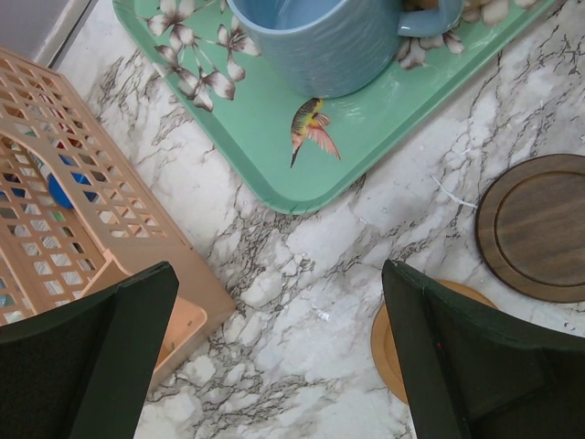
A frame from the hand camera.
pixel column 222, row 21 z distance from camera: 307 mm
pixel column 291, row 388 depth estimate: 277 mm
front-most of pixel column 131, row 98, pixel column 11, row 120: Pixel column 11, row 120
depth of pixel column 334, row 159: 267 mm
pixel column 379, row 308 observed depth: 255 mm
